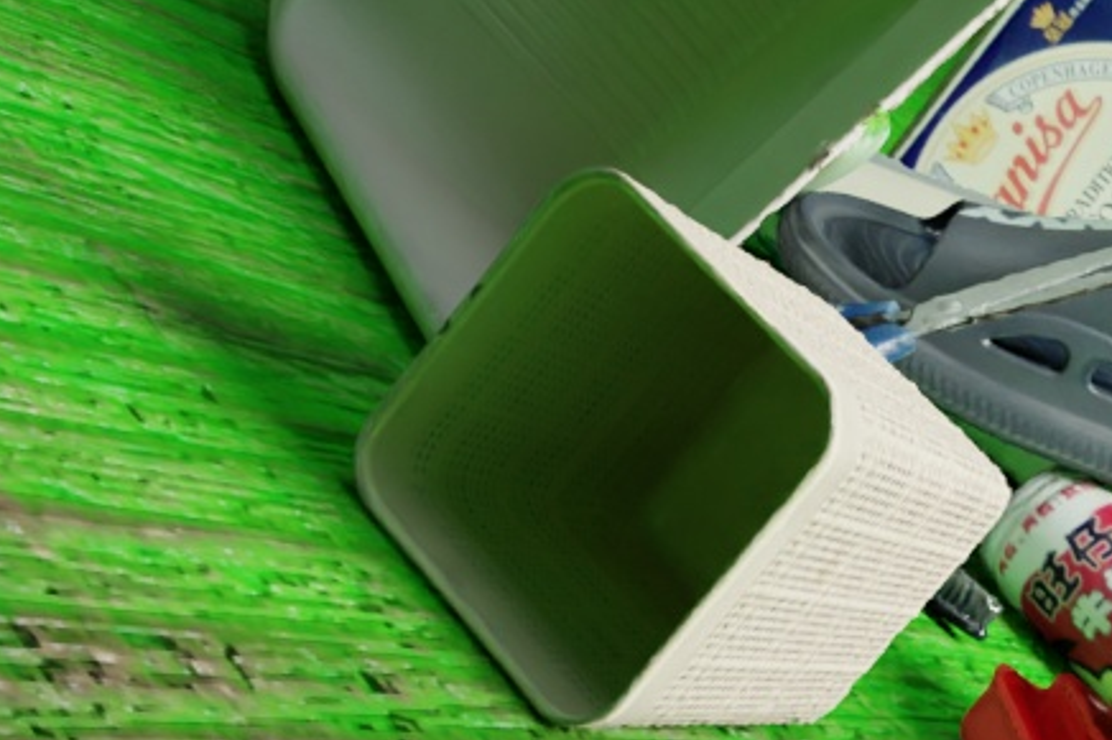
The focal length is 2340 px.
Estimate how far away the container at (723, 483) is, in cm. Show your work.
Endpoints: (458, 309), (868, 670)
True span ≈ 12.1 cm
Apparent span = √((868 - 458)² + (670 - 309)²) = 546 px
Distance from the camera = focal length × true span / apparent span = 2340 × 12.1 / 546 = 51.9 cm
